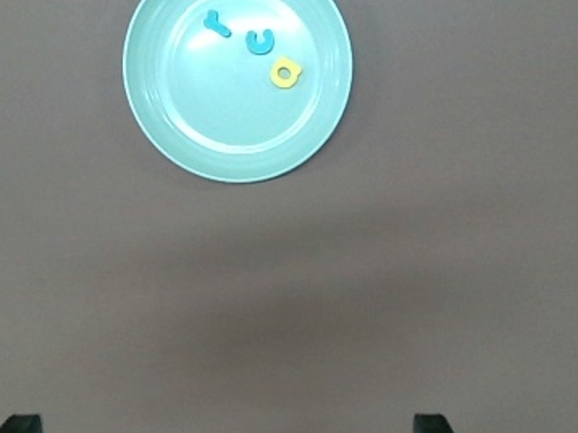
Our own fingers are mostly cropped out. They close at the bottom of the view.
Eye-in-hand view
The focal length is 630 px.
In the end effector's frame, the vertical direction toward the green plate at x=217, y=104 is up.
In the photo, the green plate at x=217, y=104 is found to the left of the gripper.
